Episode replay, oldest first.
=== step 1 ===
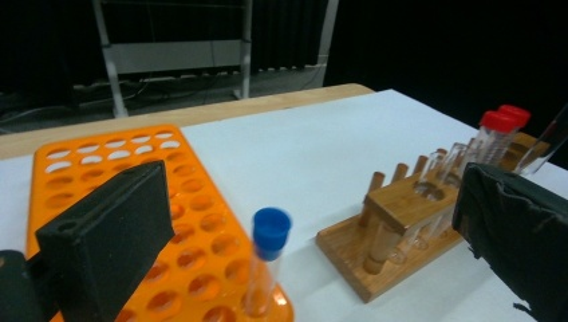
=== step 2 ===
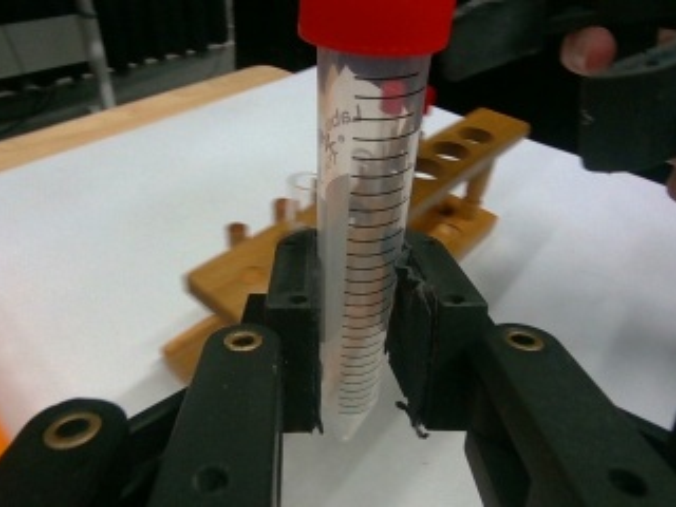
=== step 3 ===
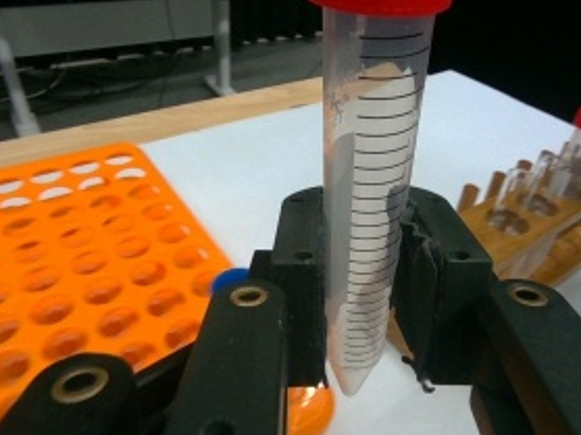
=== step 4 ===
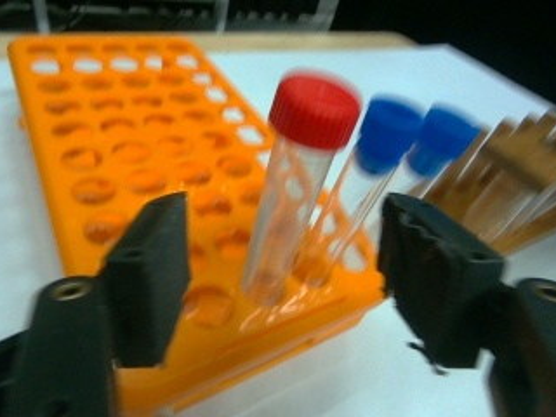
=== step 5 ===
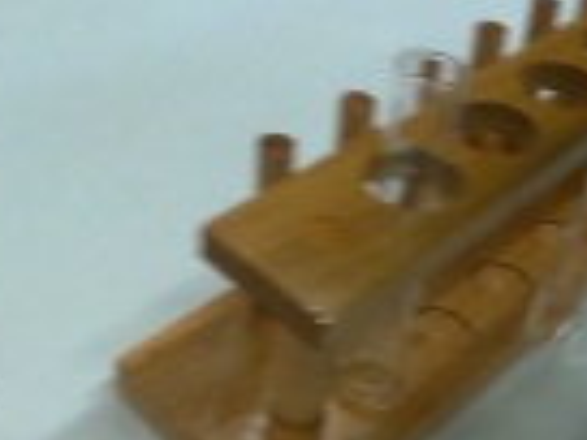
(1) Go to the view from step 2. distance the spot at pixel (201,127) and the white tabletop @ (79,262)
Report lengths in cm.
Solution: They're about 20.6 centimeters apart.
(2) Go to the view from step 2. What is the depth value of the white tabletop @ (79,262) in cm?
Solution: It's about 28.3 centimeters away.
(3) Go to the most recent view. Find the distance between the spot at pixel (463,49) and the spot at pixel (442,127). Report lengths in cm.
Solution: They're about 21.6 centimeters apart.
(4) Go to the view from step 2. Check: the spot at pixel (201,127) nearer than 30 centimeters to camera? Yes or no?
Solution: No
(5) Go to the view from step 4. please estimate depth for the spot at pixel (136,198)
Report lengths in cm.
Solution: Looks like 15.7 centimeters.
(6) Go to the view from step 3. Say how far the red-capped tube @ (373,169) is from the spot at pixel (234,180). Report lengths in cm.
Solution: roughly 32.5 centimeters
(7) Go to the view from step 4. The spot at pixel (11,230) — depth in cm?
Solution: I'd estimate 18.4 centimeters.
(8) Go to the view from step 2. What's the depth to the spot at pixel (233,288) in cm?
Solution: 16.1 centimeters from the camera.
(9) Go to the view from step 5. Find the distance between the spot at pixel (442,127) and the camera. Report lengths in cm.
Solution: That's 20.8 centimeters.
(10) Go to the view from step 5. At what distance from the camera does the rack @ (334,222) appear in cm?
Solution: The rack @ (334,222) sits about 19.3 centimeters away.
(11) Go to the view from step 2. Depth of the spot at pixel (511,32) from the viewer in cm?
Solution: Its depth is about 17.8 centimeters.
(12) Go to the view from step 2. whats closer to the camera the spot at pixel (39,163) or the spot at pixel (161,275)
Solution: The spot at pixel (161,275) is the nearer one.
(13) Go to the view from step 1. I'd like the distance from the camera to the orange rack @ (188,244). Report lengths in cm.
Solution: Maybe 19.1 centimeters.
